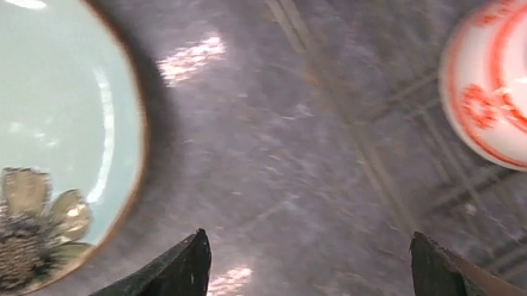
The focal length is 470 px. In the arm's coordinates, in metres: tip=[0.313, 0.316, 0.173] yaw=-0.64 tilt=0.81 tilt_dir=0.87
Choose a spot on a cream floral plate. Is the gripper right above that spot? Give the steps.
Cream floral plate: at (40, 116)
Spot straight below the gripper: (296, 197)
Gap right in the image ≈ -0.152 m
Gap up in the image ≈ 0.053 m
Image right, in the arm's axes = (cos(yaw), sin(yaw)) = (cos(-0.64), sin(-0.64)) = (0.802, -0.597)
Image up, in the arm's axes = (-sin(yaw), cos(yaw)) = (0.597, 0.802)
Move = gap right × image right + gap up × image up = -0.152 × (0.802, -0.597) + 0.053 × (0.597, 0.802) = (-0.090, 0.133) m
Goal = tip + move = (0.313, 0.316) + (-0.090, 0.133) = (0.223, 0.449) m
Distance to move = √((-0.090)² + 0.133²) = 0.161 m
Lined up (within 0.02 m)? 0.161 ≥ 0.02, so no
